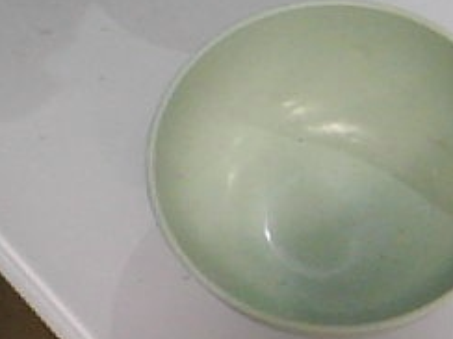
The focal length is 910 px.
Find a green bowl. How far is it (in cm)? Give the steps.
Location: (336, 162)
Endpoints: (335, 2), (335, 332)
Apparent size = 332 - 2 = 330 px
Real size ≈ 12.3 cm
Depth = focal length × real size / apparent size = 910 × 12.3 / 330 = 33.9 cm
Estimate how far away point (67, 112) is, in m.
0.399
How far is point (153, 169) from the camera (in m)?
0.312
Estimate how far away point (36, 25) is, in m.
0.415
